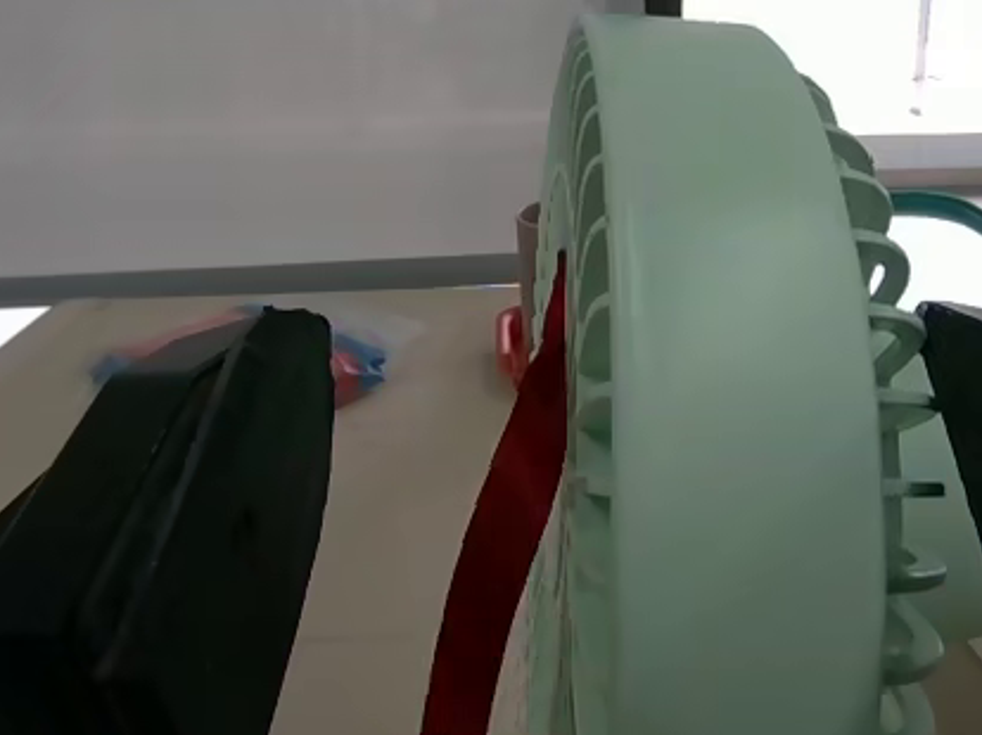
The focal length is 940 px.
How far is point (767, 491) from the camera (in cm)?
7.0
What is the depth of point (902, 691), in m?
0.075
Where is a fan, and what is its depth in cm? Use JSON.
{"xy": [734, 650], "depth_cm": 6.9}
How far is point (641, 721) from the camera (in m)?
0.068
